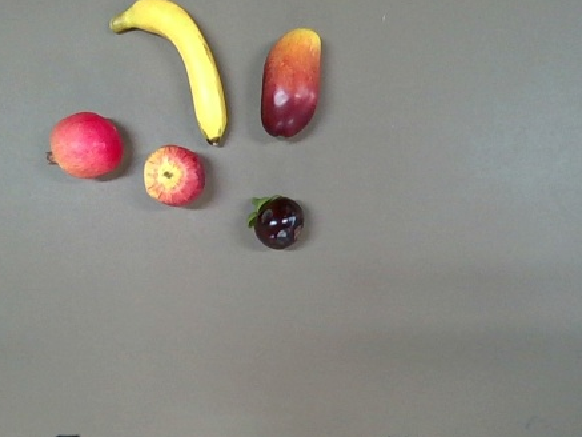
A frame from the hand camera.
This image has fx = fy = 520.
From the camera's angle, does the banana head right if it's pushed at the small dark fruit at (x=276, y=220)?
yes
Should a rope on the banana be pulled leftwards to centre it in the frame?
no
